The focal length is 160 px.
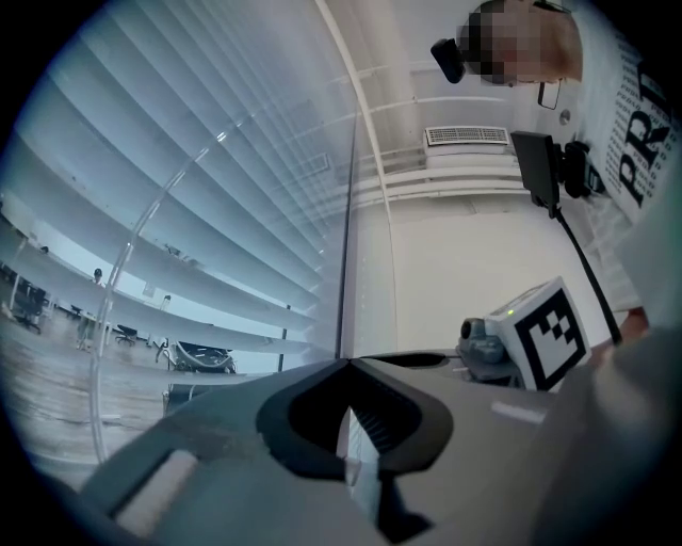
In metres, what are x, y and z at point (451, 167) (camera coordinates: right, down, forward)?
(1.164, -1.165, 1.365)

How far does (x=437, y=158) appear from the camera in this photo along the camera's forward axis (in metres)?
1.38

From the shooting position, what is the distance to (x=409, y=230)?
6.112 ft

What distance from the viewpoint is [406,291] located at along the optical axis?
1.56 meters

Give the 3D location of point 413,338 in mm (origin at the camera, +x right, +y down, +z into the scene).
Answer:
(638, 583, 1346)

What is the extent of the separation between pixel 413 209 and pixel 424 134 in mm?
943

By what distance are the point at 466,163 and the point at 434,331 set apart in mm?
1827

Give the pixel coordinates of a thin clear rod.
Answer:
(140, 223)

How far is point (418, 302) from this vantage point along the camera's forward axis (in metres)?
1.48

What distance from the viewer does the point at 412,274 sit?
1.61 m

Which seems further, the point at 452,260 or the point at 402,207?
the point at 402,207

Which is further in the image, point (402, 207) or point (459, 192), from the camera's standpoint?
point (402, 207)

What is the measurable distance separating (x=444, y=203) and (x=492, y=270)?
1.10m

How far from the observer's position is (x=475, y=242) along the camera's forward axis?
5.085 feet

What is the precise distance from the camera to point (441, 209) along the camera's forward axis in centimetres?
187.0

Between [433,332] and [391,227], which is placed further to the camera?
[391,227]

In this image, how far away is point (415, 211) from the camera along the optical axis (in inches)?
77.67

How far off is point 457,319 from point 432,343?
344 mm
